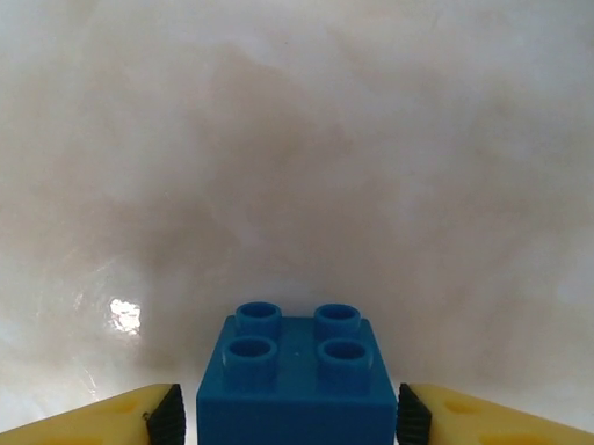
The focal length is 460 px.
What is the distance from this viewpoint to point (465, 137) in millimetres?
93

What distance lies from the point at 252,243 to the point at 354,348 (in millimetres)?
32

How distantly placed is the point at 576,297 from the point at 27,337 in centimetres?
12.3

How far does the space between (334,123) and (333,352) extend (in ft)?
0.146

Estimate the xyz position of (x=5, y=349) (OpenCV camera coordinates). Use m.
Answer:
(-0.068, 0.029, 0.103)

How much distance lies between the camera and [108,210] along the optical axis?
0.096 m

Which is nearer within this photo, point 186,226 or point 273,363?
point 273,363

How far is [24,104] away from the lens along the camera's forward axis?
0.092 m

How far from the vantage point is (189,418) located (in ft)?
0.347

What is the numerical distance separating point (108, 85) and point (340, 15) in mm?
48

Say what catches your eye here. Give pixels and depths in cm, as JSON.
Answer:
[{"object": "pale table", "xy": [266, 125], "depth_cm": 9.2}, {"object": "blue brick", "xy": [297, 415], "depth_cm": 6.9}]

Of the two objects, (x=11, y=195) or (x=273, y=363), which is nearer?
(x=273, y=363)

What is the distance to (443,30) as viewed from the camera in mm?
88

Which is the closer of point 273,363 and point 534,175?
point 273,363

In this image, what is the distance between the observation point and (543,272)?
0.322 ft

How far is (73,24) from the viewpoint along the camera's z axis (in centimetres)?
8.8

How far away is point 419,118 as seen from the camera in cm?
9.2

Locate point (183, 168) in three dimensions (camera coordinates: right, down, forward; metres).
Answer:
(-0.023, -0.011, 0.094)
